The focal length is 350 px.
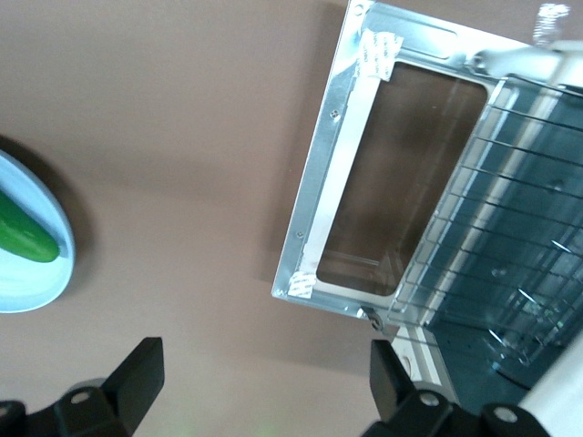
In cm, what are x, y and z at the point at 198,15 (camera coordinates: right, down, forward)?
(-8.2, -17.2, 29.2)

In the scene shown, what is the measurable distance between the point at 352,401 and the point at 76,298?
40.8 cm

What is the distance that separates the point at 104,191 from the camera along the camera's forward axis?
370 mm

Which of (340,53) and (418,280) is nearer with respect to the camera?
(340,53)

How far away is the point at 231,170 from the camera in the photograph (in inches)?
14.02

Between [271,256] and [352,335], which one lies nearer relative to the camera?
[271,256]

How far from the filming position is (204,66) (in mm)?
310

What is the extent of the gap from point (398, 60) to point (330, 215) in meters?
0.145

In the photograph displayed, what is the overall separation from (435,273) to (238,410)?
0.380m

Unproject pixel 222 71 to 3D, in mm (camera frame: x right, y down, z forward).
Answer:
(-65, -132, 312)

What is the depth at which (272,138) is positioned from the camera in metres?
0.340

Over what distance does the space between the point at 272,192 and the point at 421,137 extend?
0.513 ft

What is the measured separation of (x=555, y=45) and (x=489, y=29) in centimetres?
5.1

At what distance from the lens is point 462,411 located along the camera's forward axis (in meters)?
0.098

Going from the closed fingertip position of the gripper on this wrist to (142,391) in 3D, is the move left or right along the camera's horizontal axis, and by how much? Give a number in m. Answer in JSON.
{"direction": "left", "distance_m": 0.042}

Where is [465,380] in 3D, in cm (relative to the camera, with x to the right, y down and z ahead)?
(15.5, 14.8, 31.9)

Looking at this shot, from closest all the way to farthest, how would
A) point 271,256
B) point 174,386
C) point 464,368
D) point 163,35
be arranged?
1. point 163,35
2. point 464,368
3. point 271,256
4. point 174,386

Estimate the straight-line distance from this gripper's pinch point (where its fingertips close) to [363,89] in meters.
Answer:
0.215

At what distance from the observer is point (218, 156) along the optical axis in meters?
0.349

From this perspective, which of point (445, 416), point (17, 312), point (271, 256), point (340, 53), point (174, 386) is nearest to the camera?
point (445, 416)

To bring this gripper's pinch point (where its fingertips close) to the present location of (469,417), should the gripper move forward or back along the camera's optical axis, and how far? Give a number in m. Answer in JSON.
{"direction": "back", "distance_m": 0.059}

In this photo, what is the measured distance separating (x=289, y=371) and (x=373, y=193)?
0.289 metres

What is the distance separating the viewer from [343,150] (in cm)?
30.9

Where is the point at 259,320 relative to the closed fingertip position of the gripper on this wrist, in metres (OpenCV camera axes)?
(-0.037, 0.076, 0.295)

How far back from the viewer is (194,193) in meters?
0.368

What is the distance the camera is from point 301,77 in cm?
31.4

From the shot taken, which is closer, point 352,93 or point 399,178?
point 352,93
